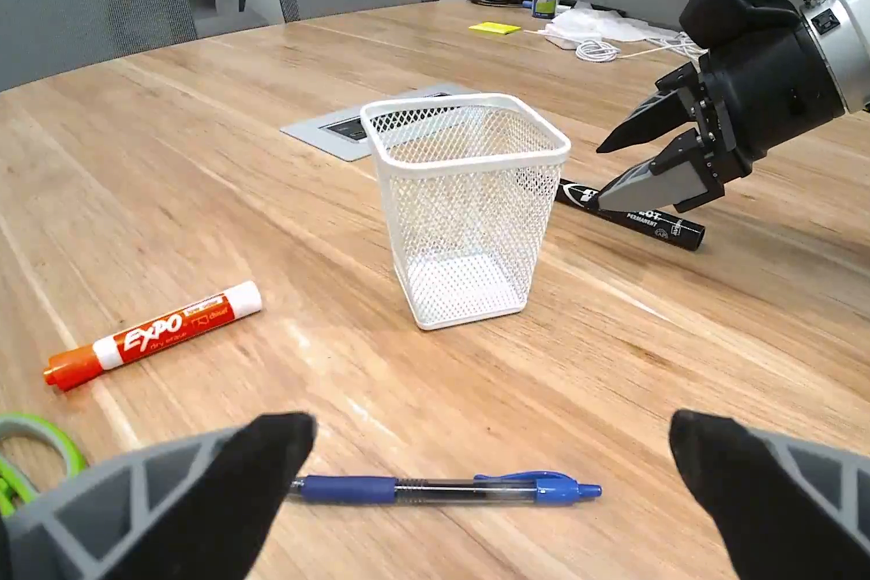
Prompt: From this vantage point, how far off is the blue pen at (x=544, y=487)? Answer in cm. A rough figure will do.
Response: I'd estimate 23 cm.

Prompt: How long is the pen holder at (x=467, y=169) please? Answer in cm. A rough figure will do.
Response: About 14 cm.

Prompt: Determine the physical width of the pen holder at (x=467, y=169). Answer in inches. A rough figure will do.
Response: Somewhere near 3 in.

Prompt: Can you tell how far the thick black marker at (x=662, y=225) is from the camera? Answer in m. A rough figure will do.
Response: It's 0.42 m away.

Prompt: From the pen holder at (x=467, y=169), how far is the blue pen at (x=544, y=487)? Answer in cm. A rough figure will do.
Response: Roughly 15 cm.

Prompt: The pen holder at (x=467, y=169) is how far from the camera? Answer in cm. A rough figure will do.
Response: Around 26 cm.

